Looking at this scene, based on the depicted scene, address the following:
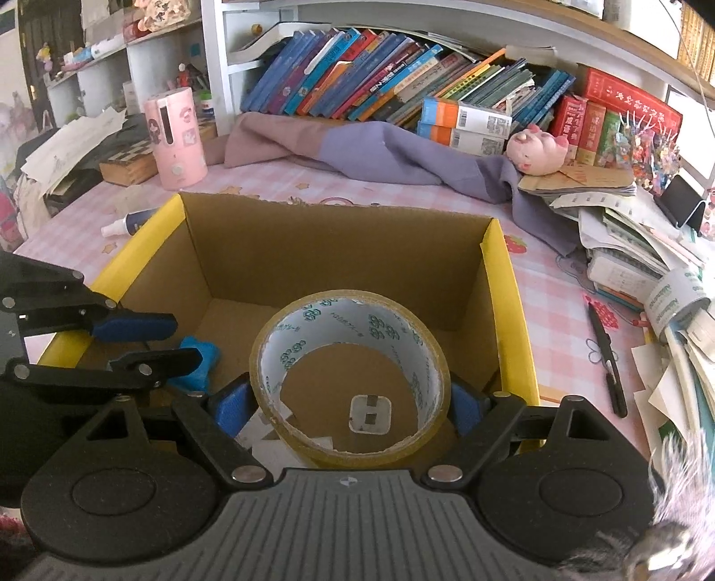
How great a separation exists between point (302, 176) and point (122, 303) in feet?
1.248

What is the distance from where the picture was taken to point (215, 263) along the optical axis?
10.92 inches

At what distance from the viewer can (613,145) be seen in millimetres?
362

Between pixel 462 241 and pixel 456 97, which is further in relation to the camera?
pixel 456 97

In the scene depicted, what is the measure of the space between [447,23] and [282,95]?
40.1cm

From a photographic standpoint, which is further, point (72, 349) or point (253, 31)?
point (253, 31)

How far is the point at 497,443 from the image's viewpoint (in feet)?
0.217

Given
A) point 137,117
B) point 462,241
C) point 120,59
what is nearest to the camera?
point 462,241

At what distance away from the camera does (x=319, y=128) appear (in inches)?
19.40

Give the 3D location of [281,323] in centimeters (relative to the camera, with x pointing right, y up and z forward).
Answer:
(-2.7, -1.1, 13.8)

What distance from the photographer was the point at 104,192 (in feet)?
1.708

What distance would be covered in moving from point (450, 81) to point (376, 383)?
20.34 inches

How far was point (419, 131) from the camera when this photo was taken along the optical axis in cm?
50.0

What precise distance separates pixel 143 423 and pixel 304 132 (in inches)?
20.61

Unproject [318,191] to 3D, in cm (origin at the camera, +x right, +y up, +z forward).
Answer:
(-3.9, 15.3, 46.7)

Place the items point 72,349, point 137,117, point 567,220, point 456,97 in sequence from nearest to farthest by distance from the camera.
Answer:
point 72,349
point 567,220
point 456,97
point 137,117

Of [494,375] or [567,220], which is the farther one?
[567,220]

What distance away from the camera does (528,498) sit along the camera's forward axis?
0.149 feet

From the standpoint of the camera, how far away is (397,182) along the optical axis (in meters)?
0.484

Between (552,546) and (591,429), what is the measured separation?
4.6 centimetres

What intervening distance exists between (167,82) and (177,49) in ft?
0.487

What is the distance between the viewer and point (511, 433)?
0.239 ft

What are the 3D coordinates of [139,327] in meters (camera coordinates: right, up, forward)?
(-0.114, -0.017, 0.160)
